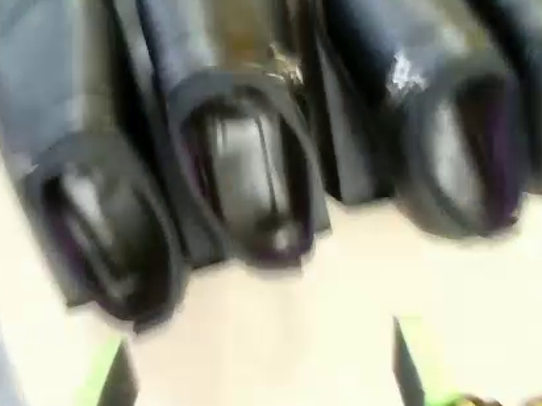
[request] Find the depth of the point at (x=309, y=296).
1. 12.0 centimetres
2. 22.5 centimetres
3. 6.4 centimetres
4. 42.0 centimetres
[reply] 4
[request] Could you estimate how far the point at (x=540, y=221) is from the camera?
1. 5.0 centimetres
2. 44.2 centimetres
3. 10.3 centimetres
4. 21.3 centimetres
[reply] 2
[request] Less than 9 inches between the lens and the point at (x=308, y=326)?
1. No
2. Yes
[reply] 1
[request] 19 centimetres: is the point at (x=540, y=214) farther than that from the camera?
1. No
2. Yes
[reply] 2
